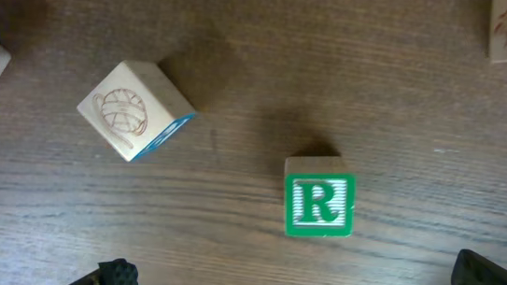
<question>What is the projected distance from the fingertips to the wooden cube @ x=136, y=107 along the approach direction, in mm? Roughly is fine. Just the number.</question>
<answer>51</answer>
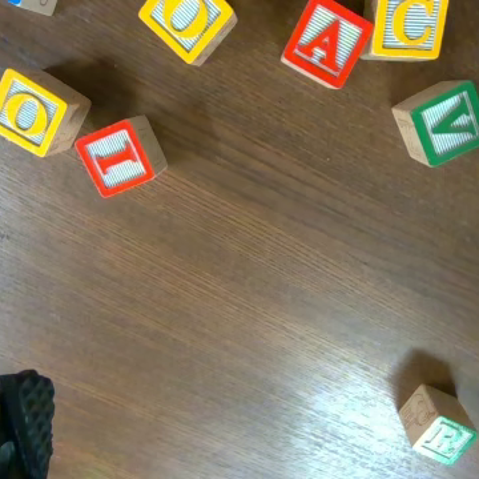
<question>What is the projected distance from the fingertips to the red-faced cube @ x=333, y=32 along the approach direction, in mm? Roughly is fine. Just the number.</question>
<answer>136</answer>
